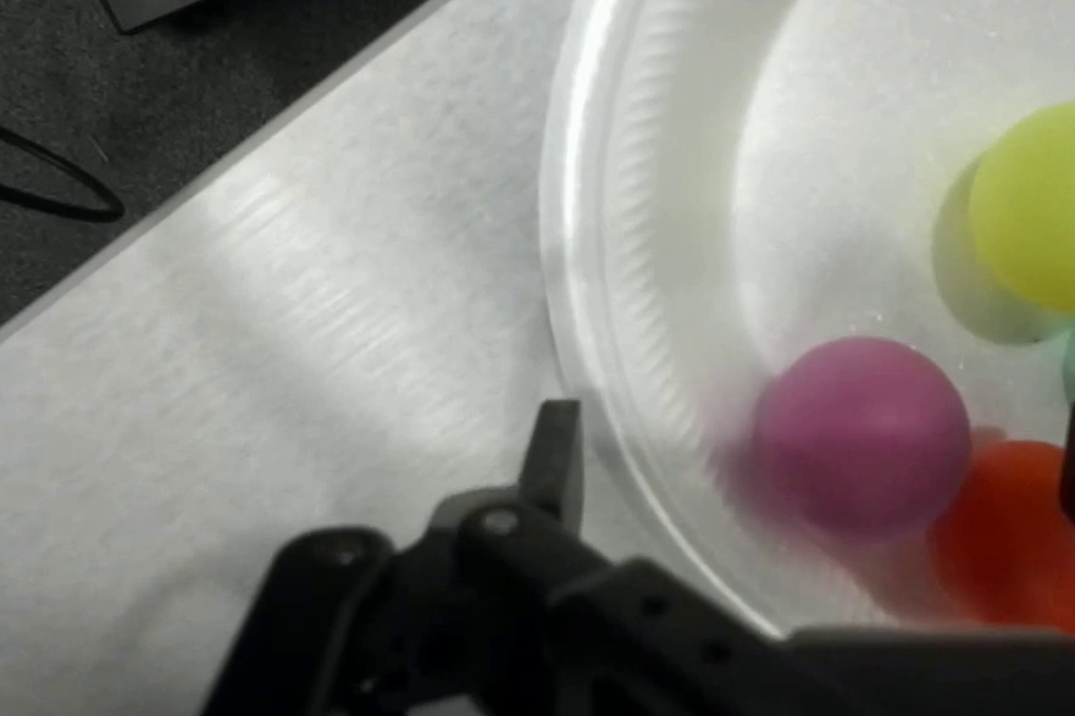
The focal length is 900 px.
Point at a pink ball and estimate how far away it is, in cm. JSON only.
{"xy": [863, 417], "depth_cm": 15.9}
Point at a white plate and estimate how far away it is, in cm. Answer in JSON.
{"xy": [830, 23], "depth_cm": 17.8}
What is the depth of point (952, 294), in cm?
19.2
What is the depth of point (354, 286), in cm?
18.8
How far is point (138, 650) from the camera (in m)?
0.206
